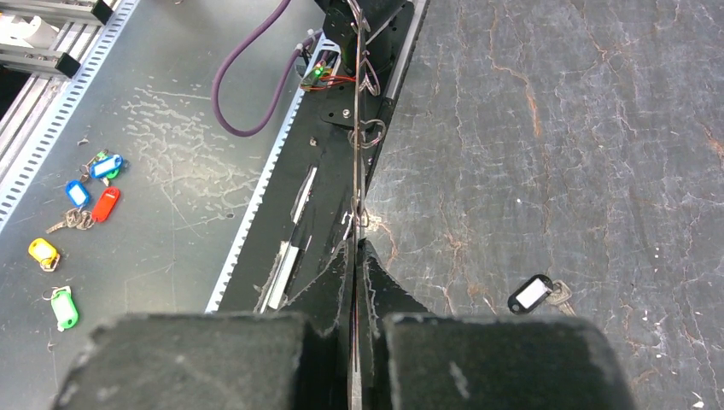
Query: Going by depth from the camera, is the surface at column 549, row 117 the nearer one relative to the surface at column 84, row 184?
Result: yep
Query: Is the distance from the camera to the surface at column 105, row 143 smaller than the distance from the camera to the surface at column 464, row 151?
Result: nope
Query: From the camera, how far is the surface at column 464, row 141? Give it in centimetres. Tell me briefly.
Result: Roughly 41.9 cm.
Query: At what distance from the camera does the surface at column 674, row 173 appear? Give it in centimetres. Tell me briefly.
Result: Approximately 36.7 cm.
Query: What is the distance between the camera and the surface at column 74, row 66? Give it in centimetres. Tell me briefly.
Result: 56.7 cm, roughly.
